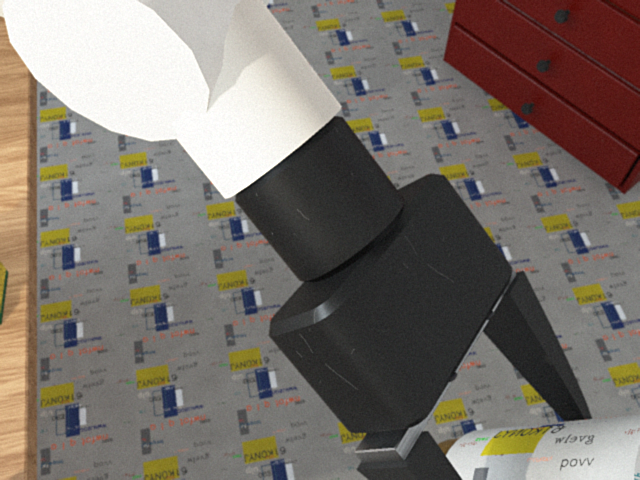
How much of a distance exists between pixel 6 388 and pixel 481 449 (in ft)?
1.675

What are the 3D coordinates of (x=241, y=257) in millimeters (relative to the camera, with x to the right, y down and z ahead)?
(-168, 37, 1530)

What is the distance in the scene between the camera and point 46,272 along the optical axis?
150.6 centimetres

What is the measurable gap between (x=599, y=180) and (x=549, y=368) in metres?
1.464

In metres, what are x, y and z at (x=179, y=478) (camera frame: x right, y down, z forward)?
(-0.252, 0.429, 1.284)

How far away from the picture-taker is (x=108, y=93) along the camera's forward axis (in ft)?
0.783

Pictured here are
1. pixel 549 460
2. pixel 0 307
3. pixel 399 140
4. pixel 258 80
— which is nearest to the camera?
pixel 258 80

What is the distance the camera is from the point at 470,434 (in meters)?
0.325

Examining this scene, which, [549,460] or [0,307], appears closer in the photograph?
[549,460]

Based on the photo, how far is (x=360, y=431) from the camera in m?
0.254

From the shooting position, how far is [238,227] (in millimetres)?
1570

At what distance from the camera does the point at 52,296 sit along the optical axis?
1476 millimetres

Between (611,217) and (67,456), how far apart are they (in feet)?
4.042

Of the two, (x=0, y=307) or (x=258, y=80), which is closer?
(x=258, y=80)

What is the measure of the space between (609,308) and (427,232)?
4.407 ft

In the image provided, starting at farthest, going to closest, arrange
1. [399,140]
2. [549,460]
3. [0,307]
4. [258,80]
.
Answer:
[399,140]
[0,307]
[549,460]
[258,80]

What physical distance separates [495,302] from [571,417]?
79 millimetres

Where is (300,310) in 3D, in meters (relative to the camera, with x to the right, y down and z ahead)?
(-0.007, 0.024, 0.241)

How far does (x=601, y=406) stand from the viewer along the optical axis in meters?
1.362

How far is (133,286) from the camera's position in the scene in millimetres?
1490

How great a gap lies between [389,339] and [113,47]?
0.127 m

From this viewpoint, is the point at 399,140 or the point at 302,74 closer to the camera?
the point at 302,74

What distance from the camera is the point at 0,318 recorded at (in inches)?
27.36
